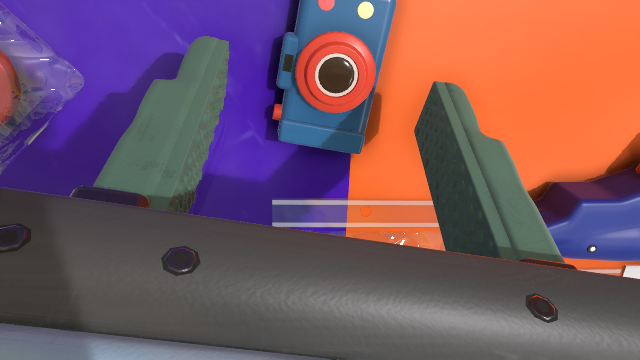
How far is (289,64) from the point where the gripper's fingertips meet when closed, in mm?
26

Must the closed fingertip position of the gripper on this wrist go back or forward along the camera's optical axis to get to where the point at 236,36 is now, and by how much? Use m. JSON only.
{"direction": "forward", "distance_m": 0.024}

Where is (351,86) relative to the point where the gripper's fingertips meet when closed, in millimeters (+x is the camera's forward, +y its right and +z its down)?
(17, 9, -4)

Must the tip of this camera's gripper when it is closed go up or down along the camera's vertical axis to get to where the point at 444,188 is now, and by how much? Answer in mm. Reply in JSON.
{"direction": "down", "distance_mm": 32}

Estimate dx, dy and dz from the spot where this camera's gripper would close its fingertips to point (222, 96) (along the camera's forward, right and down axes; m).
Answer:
(-0.010, -0.032, 0.004)

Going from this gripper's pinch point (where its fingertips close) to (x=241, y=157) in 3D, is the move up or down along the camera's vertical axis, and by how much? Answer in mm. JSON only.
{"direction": "down", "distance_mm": 20}

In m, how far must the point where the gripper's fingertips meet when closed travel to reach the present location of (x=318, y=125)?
0.029

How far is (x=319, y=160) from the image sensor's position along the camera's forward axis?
19.6 cm

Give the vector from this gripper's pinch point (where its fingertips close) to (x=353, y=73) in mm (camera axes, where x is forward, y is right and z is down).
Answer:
(15, 9, -8)

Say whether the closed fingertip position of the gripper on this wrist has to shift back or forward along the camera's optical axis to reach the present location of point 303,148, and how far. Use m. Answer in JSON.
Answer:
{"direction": "forward", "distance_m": 0.044}

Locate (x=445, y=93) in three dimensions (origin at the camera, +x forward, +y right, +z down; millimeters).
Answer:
(142, 38, -26)

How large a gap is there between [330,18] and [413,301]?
4.90 inches

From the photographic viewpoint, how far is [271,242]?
65mm

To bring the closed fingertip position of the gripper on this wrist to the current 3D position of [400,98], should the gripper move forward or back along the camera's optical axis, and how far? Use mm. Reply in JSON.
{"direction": "forward", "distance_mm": 37}

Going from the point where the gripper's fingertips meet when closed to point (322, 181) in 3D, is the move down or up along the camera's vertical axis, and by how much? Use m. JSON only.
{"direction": "down", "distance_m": 0.030}

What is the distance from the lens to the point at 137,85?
7.05 inches

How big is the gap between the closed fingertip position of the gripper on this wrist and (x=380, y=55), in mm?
32

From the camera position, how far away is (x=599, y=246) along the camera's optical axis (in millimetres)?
190

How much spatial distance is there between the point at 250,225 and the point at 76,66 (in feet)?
0.472

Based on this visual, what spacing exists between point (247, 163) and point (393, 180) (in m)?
0.063
